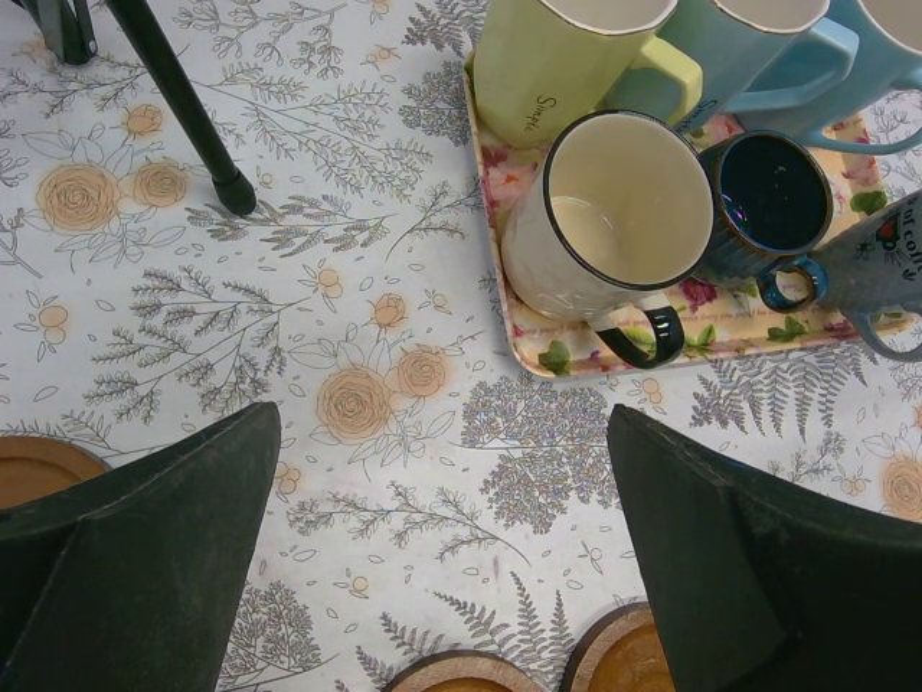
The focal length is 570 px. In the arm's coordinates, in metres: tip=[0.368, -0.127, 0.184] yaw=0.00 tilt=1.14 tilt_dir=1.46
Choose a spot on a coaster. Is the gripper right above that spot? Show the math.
Coaster: at (39, 467)
Going straight down, the gripper lands at: (376, 458)
Gap right in the image ≈ -0.157 m
Gap up in the image ≈ -0.009 m
Image right, in the arm's axes = (cos(yaw), sin(yaw)) = (cos(0.00), sin(0.00)) = (1.000, 0.000)
Image up, in the arm's axes = (-sin(yaw), cos(yaw)) = (0.000, 1.000)
Move = gap right × image right + gap up × image up = -0.157 × (1.000, 0.000) + (-0.009) × (0.000, 1.000) = (-0.157, -0.009) m
New position = tip + move = (0.368, -0.127) + (-0.157, -0.009) = (0.211, -0.136) m
Length of the move = √((-0.157)² + (-0.009)²) = 0.157 m
Lined up (within 0.02 m)? 0.157 ≥ 0.02, so no
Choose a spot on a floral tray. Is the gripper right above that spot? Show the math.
Floral tray: at (728, 323)
Going straight down, the gripper lands at: (376, 458)
Gap right in the image ≈ 0.221 m
Gap up in the image ≈ 0.089 m
Image right, in the arm's axes = (cos(yaw), sin(yaw)) = (cos(0.00), sin(0.00)) = (1.000, 0.000)
Image up, in the arm's axes = (-sin(yaw), cos(yaw)) = (0.000, 1.000)
Move = gap right × image right + gap up × image up = 0.221 × (1.000, 0.000) + 0.089 × (0.000, 1.000) = (0.221, 0.089) m
New position = tip + move = (0.368, -0.127) + (0.221, 0.089) = (0.589, -0.038) m
Length of the move = √(0.221² + 0.089²) = 0.238 m
Lined up (within 0.02 m)? 0.238 ≥ 0.02, so no
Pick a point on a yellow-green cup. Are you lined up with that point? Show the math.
Yellow-green cup: at (549, 58)
Going straight down, the gripper lands at: (376, 458)
Gap right in the image ≈ 0.062 m
Gap up in the image ≈ 0.178 m
Image right, in the arm's axes = (cos(yaw), sin(yaw)) = (cos(0.00), sin(0.00)) = (1.000, 0.000)
Image up, in the arm's axes = (-sin(yaw), cos(yaw)) = (0.000, 1.000)
Move = gap right × image right + gap up × image up = 0.062 × (1.000, 0.000) + 0.178 × (0.000, 1.000) = (0.062, 0.178) m
New position = tip + move = (0.368, -0.127) + (0.062, 0.178) = (0.430, 0.051) m
Length of the move = √(0.062² + 0.178²) = 0.188 m
Lined up (within 0.02 m)? 0.188 ≥ 0.02, so no
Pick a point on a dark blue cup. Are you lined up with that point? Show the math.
Dark blue cup: at (770, 188)
Going straight down, the gripper lands at: (376, 458)
Gap right in the image ≈ 0.219 m
Gap up in the image ≈ 0.157 m
Image right, in the arm's axes = (cos(yaw), sin(yaw)) = (cos(0.00), sin(0.00)) = (1.000, 0.000)
Image up, in the arm's axes = (-sin(yaw), cos(yaw)) = (0.000, 1.000)
Move = gap right × image right + gap up × image up = 0.219 × (1.000, 0.000) + 0.157 × (0.000, 1.000) = (0.219, 0.157) m
New position = tip + move = (0.368, -0.127) + (0.219, 0.157) = (0.587, 0.030) m
Length of the move = √(0.219² + 0.157²) = 0.269 m
Lined up (within 0.02 m)? 0.269 ≥ 0.02, so no
